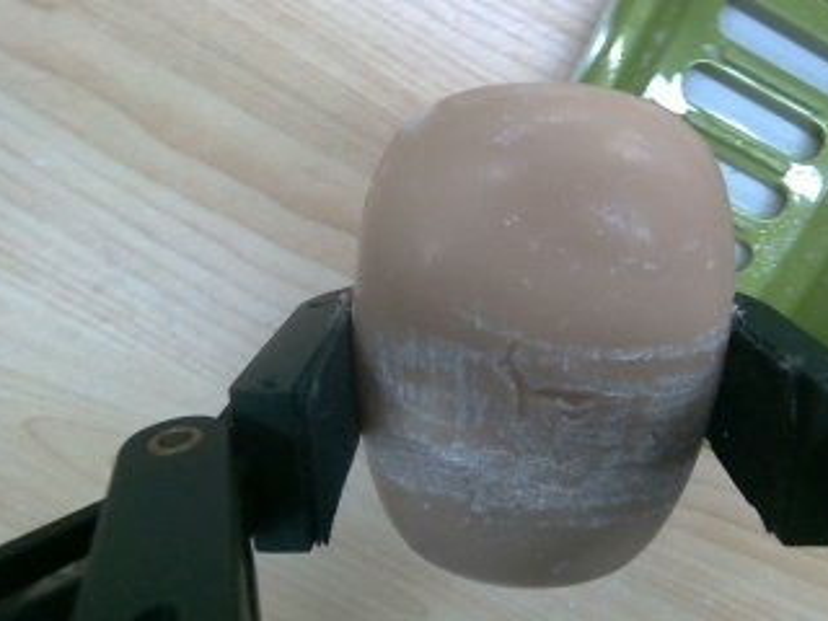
What width must the gripper clear to close on the tan soap bar at x=544, y=291? Round it. Answer: Approx. 2 inches.
